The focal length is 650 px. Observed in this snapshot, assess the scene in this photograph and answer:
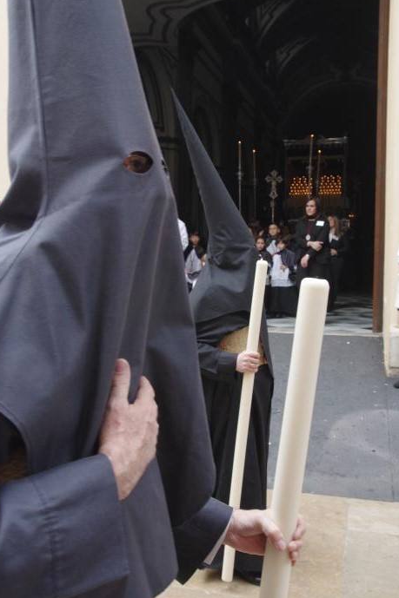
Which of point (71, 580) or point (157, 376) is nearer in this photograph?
point (71, 580)

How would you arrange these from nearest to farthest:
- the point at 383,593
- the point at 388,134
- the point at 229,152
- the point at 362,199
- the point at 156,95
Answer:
the point at 383,593, the point at 388,134, the point at 156,95, the point at 229,152, the point at 362,199

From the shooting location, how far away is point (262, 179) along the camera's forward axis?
22204 millimetres

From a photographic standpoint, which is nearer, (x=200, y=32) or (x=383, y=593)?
(x=383, y=593)

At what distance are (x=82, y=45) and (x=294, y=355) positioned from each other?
620mm

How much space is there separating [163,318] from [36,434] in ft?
1.29

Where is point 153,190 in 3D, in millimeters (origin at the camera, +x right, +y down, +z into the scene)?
(-77, -182, 1092)

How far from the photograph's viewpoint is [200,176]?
3.25m

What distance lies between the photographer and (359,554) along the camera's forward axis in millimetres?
3567

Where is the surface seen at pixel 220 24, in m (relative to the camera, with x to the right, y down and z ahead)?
(0.47, -6.18, 14.54)

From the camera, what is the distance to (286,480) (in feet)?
3.62

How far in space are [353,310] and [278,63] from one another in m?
13.6

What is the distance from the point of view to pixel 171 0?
39.3 ft

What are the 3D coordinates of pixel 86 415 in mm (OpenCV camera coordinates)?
(-173, 178, 1005)

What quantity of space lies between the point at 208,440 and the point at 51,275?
0.53 m

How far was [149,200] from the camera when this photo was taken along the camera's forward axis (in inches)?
42.6

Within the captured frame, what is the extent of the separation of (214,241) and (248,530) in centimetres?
235

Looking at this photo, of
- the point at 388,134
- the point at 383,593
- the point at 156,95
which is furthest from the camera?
the point at 156,95

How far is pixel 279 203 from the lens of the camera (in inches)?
851

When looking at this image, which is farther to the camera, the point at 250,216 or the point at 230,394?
the point at 250,216

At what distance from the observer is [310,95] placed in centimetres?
2513

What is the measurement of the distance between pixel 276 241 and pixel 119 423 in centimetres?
1031

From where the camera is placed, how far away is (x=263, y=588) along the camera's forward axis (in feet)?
3.77
